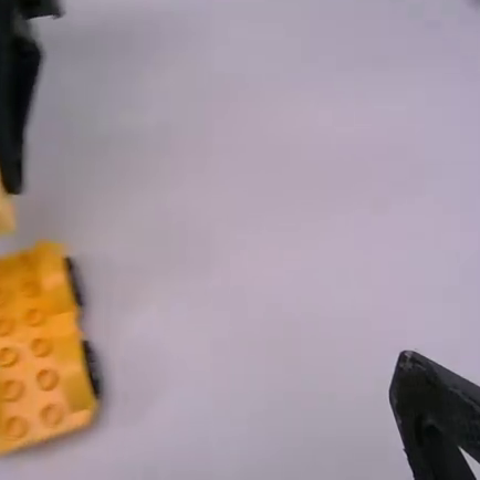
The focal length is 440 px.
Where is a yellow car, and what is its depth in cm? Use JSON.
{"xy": [16, 303], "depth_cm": 21.6}
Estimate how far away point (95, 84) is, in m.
0.333
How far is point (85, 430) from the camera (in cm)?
20.4
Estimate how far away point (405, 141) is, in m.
0.302
